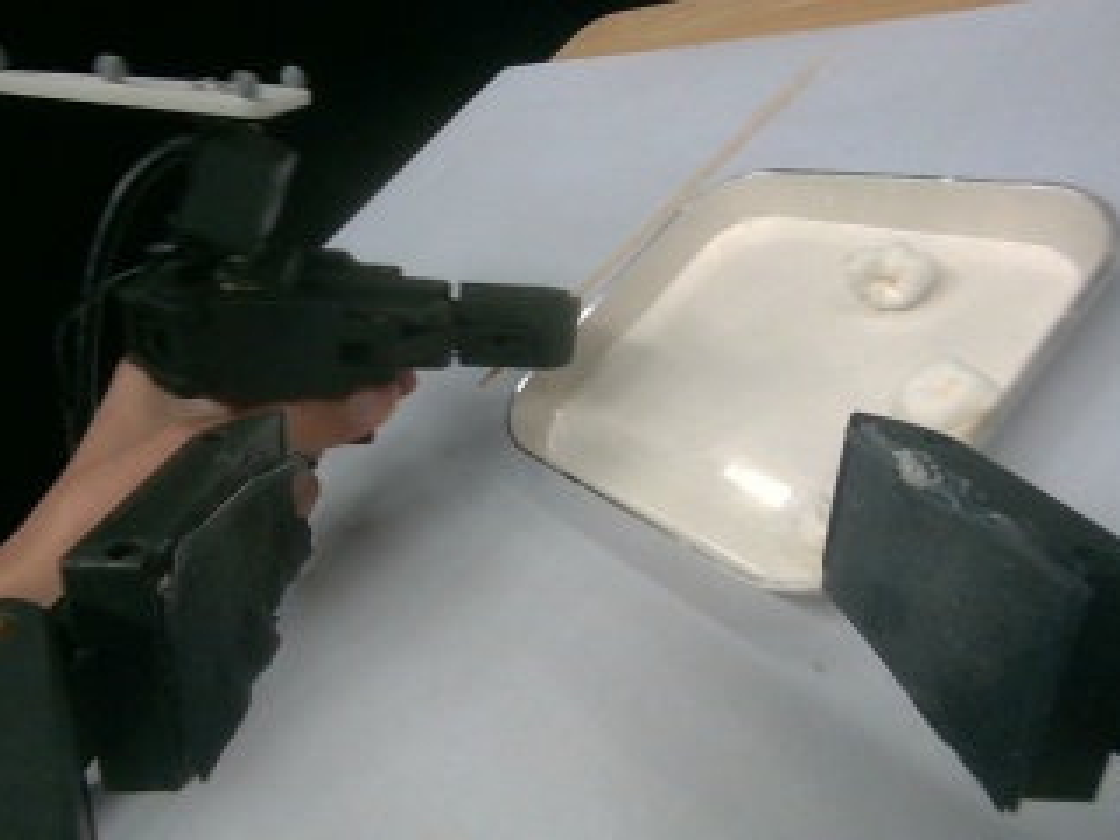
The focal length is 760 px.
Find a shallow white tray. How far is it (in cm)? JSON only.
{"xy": [736, 351], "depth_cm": 26.7}
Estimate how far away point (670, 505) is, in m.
0.240
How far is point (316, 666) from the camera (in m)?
0.280
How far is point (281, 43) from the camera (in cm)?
101.8
